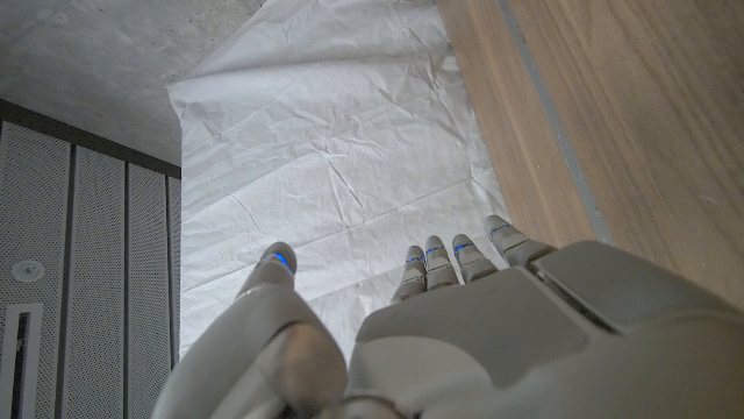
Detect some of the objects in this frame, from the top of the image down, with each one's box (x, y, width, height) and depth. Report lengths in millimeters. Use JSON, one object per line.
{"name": "white fabric sheet", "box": [169, 0, 338, 356], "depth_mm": 618}
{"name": "brown wooden panel", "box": [438, 0, 156, 246], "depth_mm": 339}

